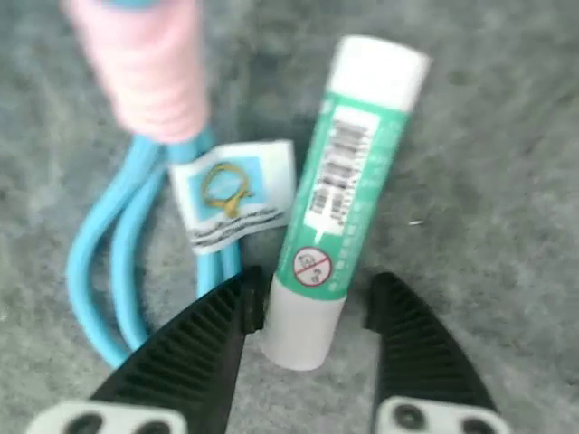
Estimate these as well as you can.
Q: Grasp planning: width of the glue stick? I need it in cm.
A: 2.0 centimetres
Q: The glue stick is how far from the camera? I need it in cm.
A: 9.5 centimetres
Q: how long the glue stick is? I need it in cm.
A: 8.6 centimetres
